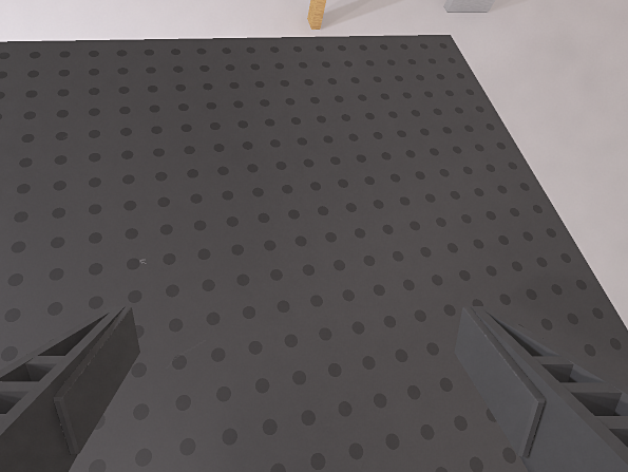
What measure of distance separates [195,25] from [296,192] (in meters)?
1.662

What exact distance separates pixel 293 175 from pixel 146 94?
0.113 m

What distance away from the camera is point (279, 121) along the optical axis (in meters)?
0.259

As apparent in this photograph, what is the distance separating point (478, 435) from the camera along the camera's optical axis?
0.608 feet

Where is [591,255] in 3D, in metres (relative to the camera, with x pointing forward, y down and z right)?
(1.387, 0.067, 0.952)

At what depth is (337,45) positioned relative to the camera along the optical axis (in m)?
0.309

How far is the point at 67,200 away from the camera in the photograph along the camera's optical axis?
0.662ft

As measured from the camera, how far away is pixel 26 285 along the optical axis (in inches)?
6.94

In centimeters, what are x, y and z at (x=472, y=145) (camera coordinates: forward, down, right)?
(28.3, -6.4, 11.1)

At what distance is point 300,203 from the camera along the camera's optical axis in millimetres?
230

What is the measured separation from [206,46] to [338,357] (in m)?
0.237

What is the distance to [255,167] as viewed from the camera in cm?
23.7

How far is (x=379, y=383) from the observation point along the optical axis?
18.8 centimetres

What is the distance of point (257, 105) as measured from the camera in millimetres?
262

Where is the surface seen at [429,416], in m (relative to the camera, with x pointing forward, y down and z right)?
(0.185, 0.087, 0.055)

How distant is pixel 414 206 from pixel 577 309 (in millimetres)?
110
